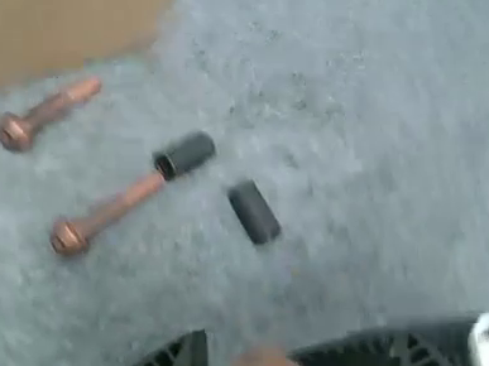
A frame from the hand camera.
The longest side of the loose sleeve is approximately 3.9 cm.
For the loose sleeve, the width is 1.8 cm.
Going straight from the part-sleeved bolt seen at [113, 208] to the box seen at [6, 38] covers 9.7 cm.
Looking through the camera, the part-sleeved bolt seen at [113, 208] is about 30.1 cm away.
